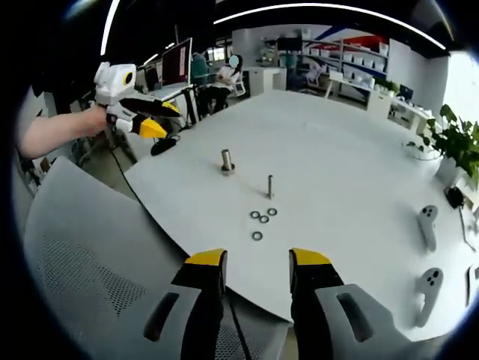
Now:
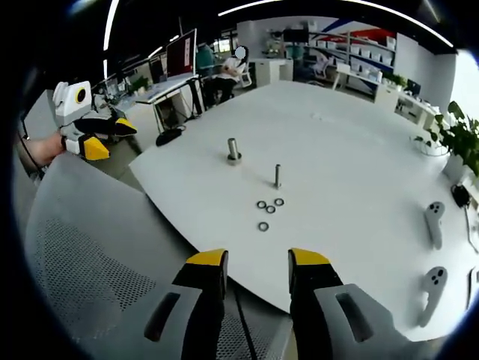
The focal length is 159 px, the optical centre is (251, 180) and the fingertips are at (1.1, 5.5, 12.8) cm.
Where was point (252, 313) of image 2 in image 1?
[247, 320]
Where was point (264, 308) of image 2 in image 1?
[259, 315]
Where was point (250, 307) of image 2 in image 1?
[245, 313]
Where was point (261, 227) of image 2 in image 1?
[255, 236]
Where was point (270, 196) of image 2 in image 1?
[263, 206]
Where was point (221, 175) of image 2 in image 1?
[214, 186]
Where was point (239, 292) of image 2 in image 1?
[233, 299]
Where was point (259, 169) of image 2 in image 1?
[252, 180]
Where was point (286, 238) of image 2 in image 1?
[280, 246]
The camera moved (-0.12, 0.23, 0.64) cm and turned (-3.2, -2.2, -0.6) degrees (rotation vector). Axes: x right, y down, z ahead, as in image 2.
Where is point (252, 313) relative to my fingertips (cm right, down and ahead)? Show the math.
In image 1: (247, 320)
Lens distortion: too large to triangulate
Estimated depth ≈ 16.4 cm
Right of the camera ≈ 0.2 cm
Down from the camera ≈ 18.8 cm
Offset = (right, down, depth) - fingertips = (0.2, 18.8, 16.4) - (1.1, 5.5, 12.8) = (-0.9, 13.3, 3.6) cm
Is that point where the fingertips would close? no
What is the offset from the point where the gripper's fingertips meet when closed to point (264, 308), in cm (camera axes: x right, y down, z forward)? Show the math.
In image 1: (259, 315)
Lens distortion: too large to triangulate
Estimated depth ≈ 17.1 cm
Right of the camera ≈ 1.9 cm
Down from the camera ≈ 18.3 cm
Offset = (right, down, depth) - fingertips = (1.9, 18.3, 17.1) - (1.1, 5.5, 12.8) = (0.8, 12.8, 4.3) cm
Is that point where the fingertips would close? no
